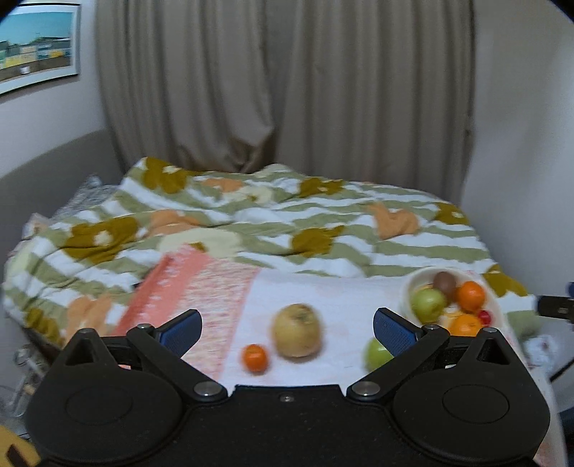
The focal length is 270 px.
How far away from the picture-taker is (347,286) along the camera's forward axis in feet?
1.503

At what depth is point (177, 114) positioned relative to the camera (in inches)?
48.86

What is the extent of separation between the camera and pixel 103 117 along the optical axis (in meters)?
1.245

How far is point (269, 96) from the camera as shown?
1180 mm

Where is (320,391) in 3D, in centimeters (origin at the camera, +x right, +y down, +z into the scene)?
(0.9, 3.6, 6.2)

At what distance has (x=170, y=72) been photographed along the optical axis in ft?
3.613

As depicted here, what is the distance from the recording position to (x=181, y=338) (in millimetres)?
117

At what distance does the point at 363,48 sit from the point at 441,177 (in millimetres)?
861

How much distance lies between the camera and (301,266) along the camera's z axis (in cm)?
77.9

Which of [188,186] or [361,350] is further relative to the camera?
[188,186]

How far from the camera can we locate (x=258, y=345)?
32.8cm

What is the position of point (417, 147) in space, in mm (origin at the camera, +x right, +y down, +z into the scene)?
(740, -587, 1313)

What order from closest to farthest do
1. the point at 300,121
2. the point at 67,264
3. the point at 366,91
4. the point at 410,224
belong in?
the point at 67,264 < the point at 410,224 < the point at 366,91 < the point at 300,121

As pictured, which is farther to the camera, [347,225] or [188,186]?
[188,186]

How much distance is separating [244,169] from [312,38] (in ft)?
2.694

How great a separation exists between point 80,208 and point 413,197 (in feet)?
5.312

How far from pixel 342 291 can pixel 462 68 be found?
4.564 ft
